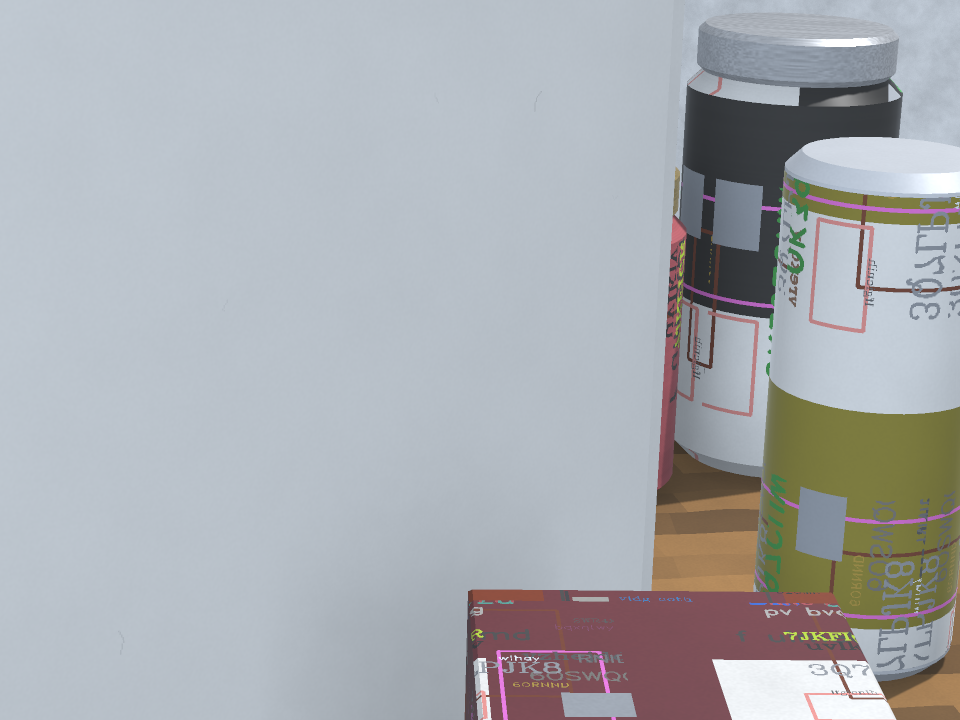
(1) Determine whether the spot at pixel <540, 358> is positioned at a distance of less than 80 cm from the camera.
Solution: Yes.
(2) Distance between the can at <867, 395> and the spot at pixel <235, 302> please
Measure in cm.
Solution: Approximately 19.3 cm.
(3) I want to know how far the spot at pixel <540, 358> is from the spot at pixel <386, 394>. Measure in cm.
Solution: My estimate is 4.0 cm.
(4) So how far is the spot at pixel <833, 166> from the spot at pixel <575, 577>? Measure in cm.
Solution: About 12.4 cm.
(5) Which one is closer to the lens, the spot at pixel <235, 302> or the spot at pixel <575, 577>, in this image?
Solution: The closer one is the spot at pixel <235, 302>.
